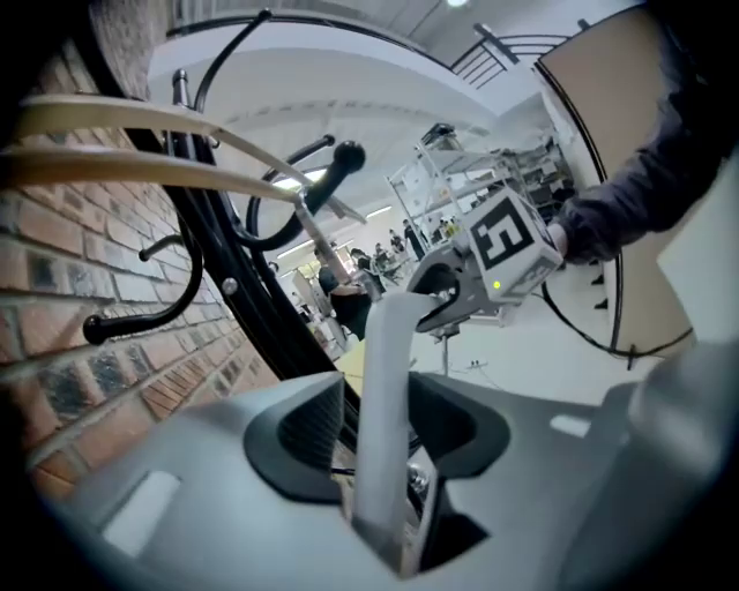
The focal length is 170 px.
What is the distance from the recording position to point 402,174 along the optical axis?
160.5cm

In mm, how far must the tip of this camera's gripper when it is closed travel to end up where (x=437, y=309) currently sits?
118

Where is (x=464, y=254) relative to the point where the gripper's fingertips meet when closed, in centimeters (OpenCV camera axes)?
(9.8, -9.3, 7.1)

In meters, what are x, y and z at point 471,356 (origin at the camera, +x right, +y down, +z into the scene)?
(0.982, 0.650, 1.494)

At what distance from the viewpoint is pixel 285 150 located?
166.5 cm

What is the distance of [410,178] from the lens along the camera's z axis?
1563 millimetres

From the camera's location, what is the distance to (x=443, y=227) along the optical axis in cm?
168.6

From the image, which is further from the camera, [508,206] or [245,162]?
[245,162]

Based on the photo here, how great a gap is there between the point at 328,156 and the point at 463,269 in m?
2.919

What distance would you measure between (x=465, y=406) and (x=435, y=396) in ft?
0.065

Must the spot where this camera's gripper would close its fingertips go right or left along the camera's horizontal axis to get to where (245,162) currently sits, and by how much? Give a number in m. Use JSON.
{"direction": "left", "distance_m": 1.429}

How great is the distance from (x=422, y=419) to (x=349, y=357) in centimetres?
114.5

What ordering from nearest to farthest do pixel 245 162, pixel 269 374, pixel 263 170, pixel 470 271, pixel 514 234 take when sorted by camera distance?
pixel 514 234 → pixel 470 271 → pixel 269 374 → pixel 245 162 → pixel 263 170

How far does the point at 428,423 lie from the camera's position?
8.2cm

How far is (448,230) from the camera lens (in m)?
1.651

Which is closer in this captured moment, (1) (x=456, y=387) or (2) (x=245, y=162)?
(1) (x=456, y=387)

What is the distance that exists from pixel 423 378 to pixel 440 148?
2498 millimetres

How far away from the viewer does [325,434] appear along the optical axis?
0.082m

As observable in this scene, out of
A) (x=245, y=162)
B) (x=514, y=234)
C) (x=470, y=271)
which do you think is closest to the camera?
(x=514, y=234)

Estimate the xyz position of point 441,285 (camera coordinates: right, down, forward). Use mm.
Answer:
(101, -6, 238)

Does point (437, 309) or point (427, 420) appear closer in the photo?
point (427, 420)

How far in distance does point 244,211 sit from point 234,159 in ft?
3.411

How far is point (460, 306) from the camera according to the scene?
17.8 cm

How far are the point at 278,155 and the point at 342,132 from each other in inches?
34.70

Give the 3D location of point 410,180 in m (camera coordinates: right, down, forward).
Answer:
(0.404, -1.109, 1.576)

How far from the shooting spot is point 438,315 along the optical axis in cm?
19.5

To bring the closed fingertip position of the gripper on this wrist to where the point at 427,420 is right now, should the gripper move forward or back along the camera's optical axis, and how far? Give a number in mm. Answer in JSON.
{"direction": "back", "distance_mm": 27}
